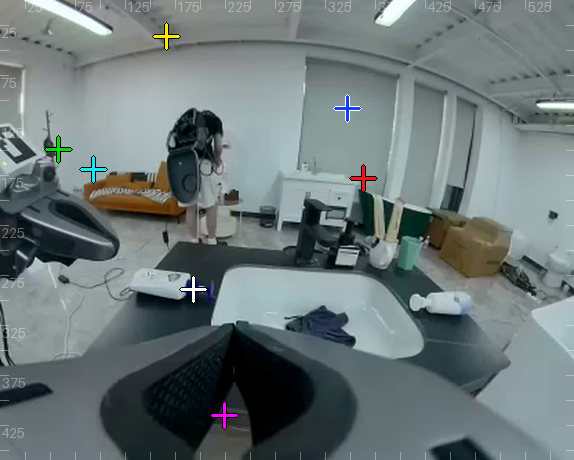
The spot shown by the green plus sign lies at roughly 6.7 ft from the camera.
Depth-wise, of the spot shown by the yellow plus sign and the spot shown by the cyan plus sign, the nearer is the spot shown by the yellow plus sign.
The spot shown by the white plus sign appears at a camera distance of 1.3 ft.
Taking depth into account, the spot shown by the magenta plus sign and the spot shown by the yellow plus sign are 12.9 ft apart.
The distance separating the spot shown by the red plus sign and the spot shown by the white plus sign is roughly 11.5 ft.
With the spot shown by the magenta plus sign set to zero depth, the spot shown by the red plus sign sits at 10.5 ft.
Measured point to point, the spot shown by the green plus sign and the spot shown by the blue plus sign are 16.0 ft apart.
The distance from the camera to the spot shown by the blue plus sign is 9.9 ft.
